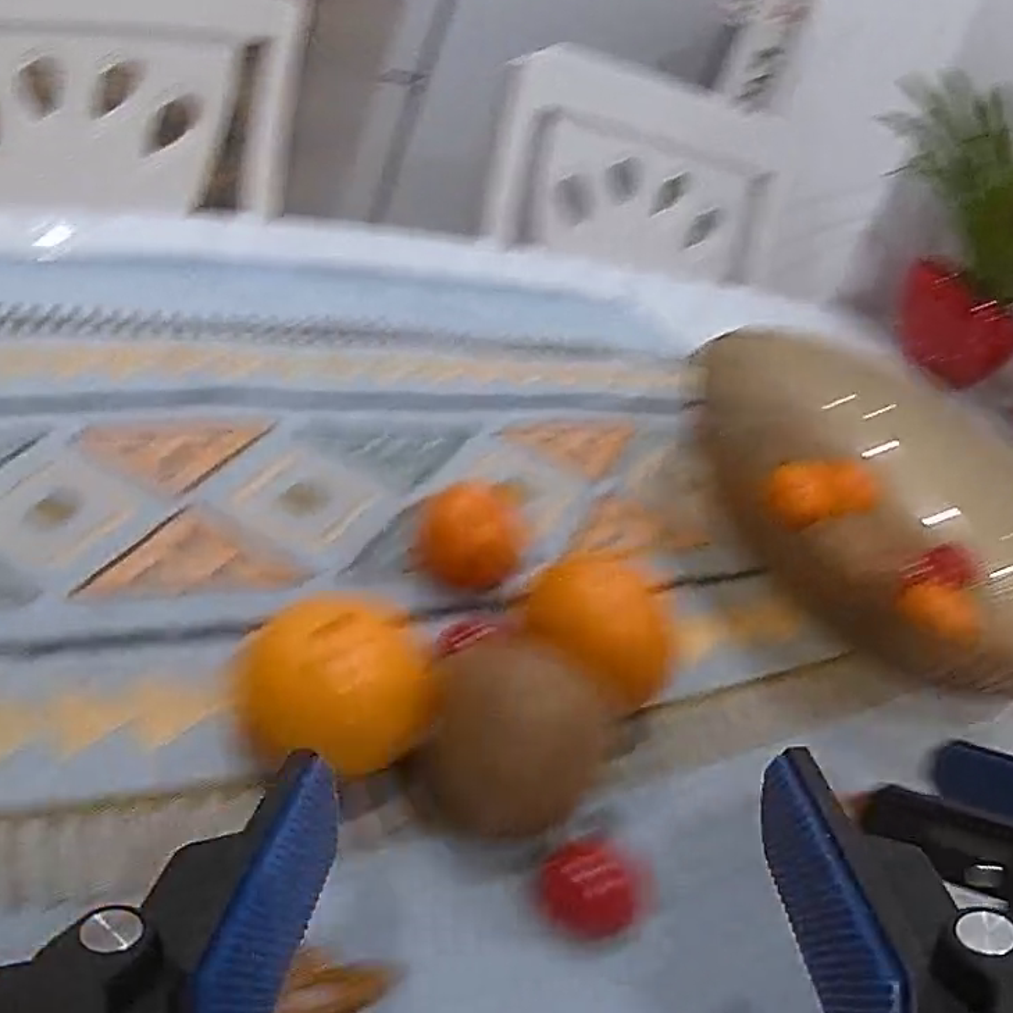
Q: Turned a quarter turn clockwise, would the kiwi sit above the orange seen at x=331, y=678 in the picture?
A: no
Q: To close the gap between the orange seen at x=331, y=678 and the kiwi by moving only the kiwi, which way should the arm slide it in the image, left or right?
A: left
